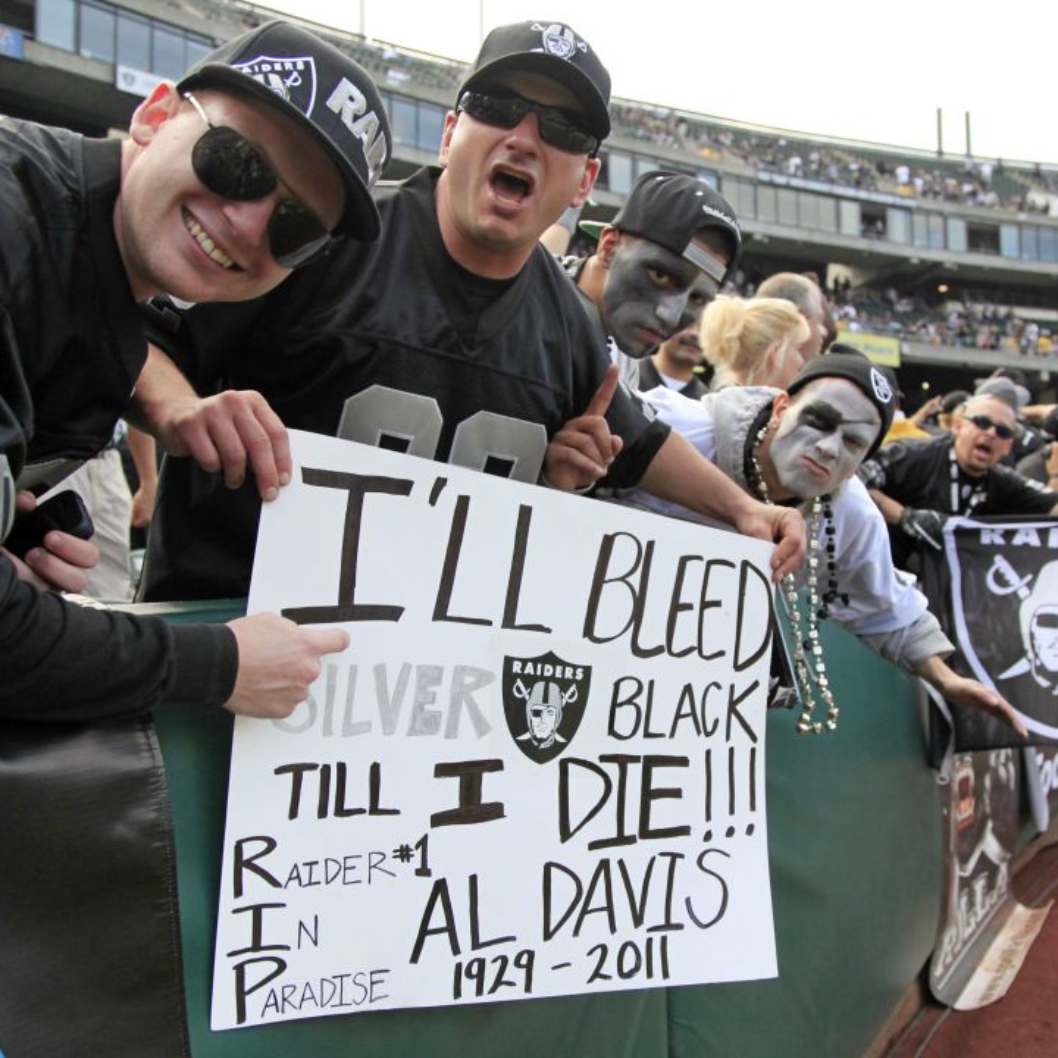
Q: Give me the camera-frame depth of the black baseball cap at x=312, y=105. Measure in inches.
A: About 40.2 inches from the camera.
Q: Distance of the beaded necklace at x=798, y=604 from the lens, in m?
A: Maybe 1.755 metres.
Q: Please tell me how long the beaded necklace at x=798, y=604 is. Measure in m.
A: around 0.421 metres
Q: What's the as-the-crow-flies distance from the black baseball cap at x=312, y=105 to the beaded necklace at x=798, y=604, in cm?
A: It comes to 100.0 centimetres.
